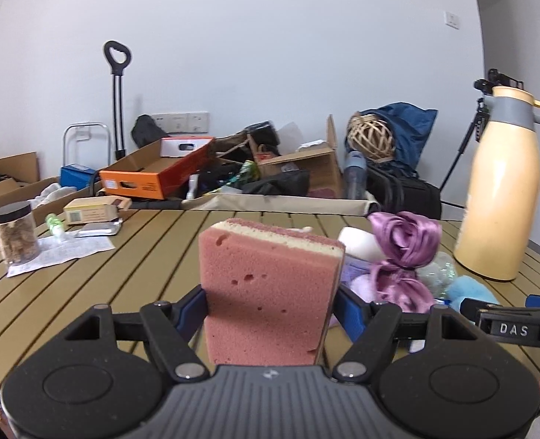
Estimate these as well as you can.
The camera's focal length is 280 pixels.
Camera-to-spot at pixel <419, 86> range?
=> 41.5 inches.
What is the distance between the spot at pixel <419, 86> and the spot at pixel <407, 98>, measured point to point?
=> 4.0 inches.
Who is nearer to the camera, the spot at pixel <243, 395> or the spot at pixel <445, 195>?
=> The spot at pixel <243, 395>.
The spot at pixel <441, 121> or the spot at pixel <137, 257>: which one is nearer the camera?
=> The spot at pixel <137, 257>.
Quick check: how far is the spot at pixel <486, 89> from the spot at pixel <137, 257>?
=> 51.8 inches.
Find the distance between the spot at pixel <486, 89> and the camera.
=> 30.7 inches.
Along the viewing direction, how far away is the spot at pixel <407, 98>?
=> 42.2 inches.
